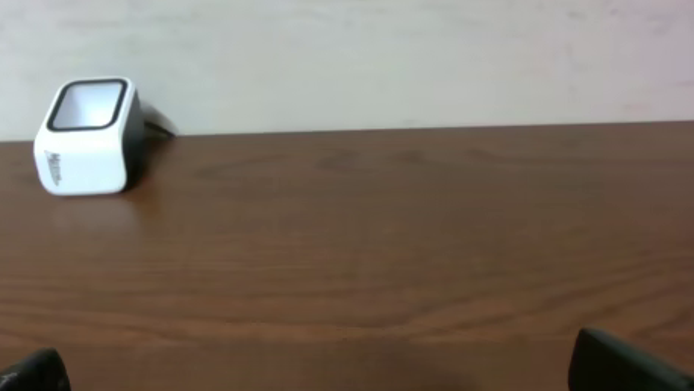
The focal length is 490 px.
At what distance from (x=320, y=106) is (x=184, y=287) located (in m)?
0.297

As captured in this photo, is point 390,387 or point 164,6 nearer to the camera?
point 390,387

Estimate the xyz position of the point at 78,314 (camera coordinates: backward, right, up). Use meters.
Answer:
(-0.330, -0.190, -0.084)

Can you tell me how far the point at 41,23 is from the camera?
51.8 centimetres

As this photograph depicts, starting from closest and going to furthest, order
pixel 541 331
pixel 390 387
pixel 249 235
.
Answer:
pixel 390 387
pixel 541 331
pixel 249 235

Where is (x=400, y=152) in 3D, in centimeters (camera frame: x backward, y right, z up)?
(-56.0, 5.9, 4.8)

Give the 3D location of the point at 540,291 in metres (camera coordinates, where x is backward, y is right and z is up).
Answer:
(-0.362, 0.138, -0.069)

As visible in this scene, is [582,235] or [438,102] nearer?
[582,235]

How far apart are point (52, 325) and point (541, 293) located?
34.4 cm

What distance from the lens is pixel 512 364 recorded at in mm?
305

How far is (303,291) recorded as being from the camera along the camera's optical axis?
0.358 meters

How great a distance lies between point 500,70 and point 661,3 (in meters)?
0.173

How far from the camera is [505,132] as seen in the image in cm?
60.6

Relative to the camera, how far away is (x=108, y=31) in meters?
0.527

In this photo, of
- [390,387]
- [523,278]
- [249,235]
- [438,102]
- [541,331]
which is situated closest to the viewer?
[390,387]

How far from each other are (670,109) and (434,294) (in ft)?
1.449

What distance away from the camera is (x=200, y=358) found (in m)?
0.302

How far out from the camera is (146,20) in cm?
52.4

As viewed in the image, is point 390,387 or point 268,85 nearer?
point 390,387

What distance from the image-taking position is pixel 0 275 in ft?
1.201

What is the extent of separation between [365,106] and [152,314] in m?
0.351

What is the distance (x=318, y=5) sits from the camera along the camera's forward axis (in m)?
0.526

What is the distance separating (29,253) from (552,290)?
41.5 cm
